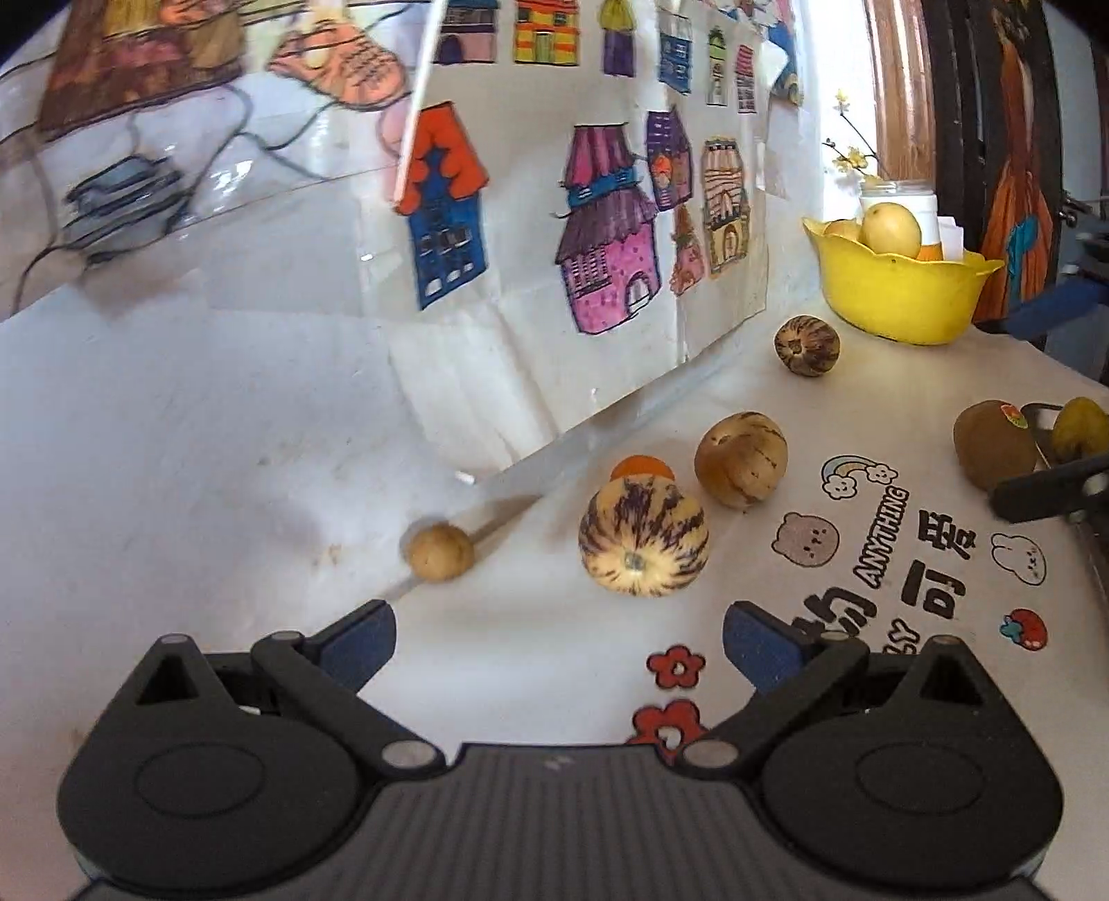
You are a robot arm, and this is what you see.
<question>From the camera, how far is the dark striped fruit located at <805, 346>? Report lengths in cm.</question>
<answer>35.4 centimetres</answer>
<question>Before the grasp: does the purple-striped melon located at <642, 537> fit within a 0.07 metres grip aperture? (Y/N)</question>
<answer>Y</answer>
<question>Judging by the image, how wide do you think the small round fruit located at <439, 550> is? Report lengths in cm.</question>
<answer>2.9 centimetres</answer>
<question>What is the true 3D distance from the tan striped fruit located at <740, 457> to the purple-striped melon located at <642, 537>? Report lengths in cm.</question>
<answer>7.6 centimetres</answer>
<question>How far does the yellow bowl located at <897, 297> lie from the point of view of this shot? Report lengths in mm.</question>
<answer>368 millimetres</answer>
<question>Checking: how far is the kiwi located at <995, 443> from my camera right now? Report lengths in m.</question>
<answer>0.217 metres</answer>
